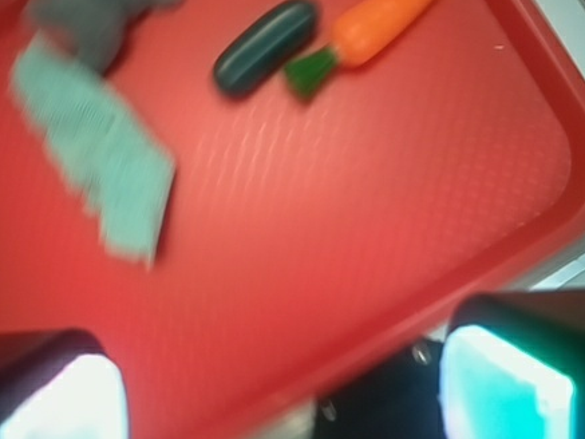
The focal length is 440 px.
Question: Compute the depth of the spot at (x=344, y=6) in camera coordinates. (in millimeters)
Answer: 262 millimeters

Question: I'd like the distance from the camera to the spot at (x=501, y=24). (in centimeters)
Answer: 25.9 centimeters

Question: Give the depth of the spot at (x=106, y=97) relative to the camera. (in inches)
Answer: 10.0 inches

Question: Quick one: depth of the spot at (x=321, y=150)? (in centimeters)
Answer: 26.3 centimeters

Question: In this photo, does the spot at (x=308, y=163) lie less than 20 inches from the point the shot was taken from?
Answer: yep

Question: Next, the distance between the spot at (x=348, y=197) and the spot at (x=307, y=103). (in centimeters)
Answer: 6.1 centimeters

